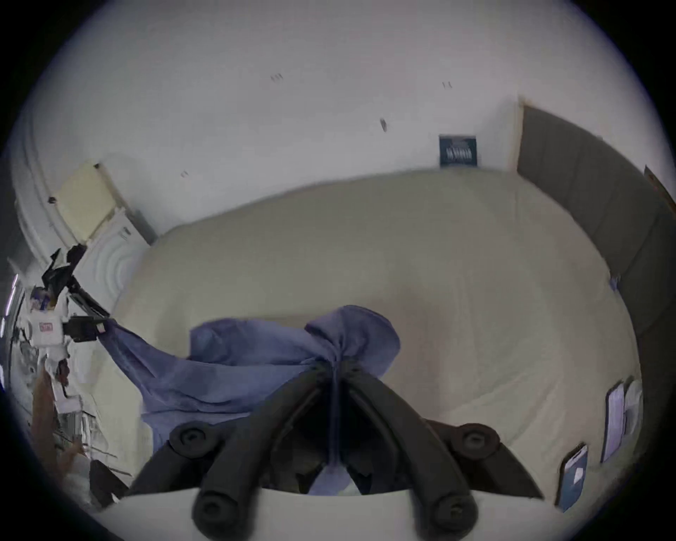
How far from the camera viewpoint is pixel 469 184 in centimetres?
55.0

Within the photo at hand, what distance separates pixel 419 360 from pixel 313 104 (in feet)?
2.765

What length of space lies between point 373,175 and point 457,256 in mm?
510

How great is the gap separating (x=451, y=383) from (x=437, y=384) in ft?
0.075

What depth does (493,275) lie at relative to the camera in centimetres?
32.3

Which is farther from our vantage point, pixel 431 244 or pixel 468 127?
pixel 468 127

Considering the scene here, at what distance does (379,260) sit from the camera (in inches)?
16.80

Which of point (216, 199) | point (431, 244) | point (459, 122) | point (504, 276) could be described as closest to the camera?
point (504, 276)

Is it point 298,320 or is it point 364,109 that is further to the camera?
point 364,109

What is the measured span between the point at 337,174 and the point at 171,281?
31.49 inches

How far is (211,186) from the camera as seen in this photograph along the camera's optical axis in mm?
825

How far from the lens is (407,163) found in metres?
0.724

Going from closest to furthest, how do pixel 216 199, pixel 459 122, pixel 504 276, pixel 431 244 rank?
pixel 504 276, pixel 431 244, pixel 459 122, pixel 216 199

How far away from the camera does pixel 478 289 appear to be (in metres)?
0.318

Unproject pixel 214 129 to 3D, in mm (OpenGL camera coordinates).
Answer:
(-537, 612, -614)

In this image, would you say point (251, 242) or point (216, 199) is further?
point (216, 199)

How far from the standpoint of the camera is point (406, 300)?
348mm

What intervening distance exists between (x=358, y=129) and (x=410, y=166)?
0.264 metres

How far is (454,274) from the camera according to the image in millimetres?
353

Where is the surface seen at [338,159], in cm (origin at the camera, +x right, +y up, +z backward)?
(0.0, 45.6, -73.5)

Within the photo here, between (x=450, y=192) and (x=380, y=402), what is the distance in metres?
0.660

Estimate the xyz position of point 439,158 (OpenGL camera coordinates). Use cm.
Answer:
(42.6, 47.3, -68.8)

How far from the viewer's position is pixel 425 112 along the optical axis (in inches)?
22.03
